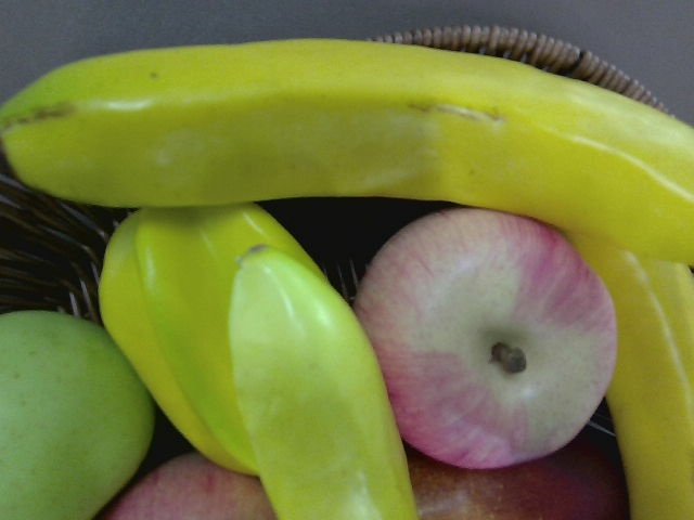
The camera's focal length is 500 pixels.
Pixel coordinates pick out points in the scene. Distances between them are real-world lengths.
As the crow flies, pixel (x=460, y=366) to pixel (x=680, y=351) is 6.9 centimeters.
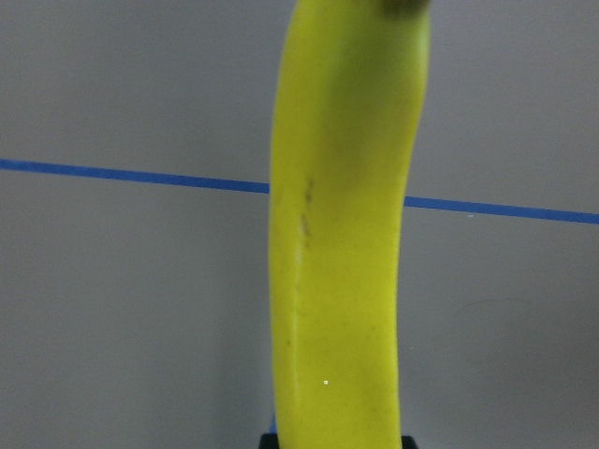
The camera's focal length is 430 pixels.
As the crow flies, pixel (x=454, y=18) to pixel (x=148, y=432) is 52.1 centimeters.
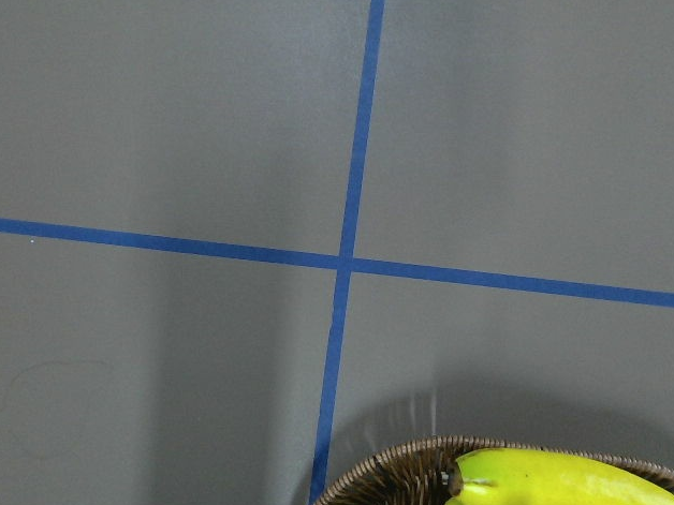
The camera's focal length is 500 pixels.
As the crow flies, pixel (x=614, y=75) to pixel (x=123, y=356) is 40.5 centimeters.
